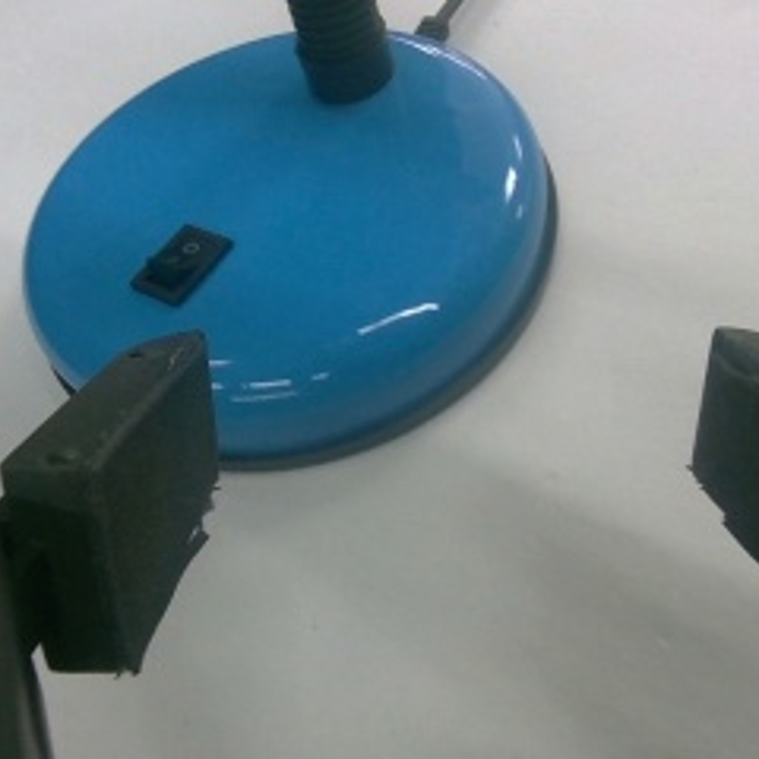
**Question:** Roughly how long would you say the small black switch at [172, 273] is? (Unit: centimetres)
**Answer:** The longest side of the small black switch at [172, 273] is approximately 2 centimetres.

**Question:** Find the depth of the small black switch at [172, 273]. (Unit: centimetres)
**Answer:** The estimated depth of the small black switch at [172, 273] from the camera is 16 centimetres.

